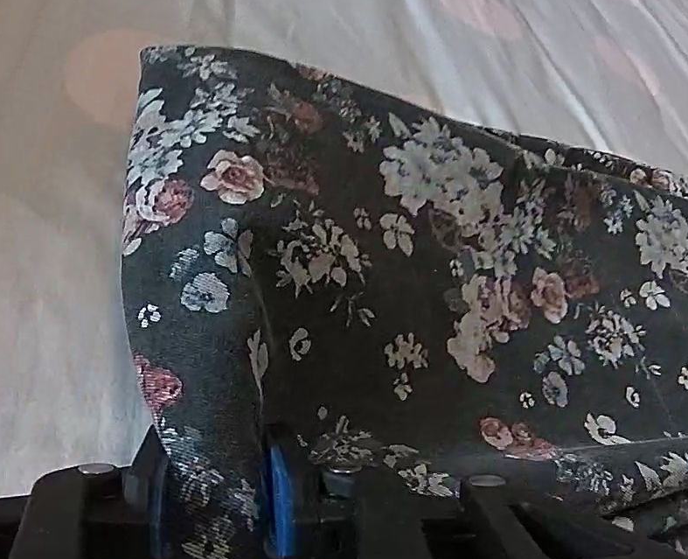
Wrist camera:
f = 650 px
The actual distance between the spot at pixel (522, 109) and the spot at pixel (406, 23) is close to 9.2 cm.
Measured in 3D, the distance from the spot at pixel (205, 23) to the spot at pixel (40, 172) is 13.8 cm.
Of the spot at pixel (205, 23) and the spot at pixel (495, 557), the camera is farther from the spot at pixel (205, 23).
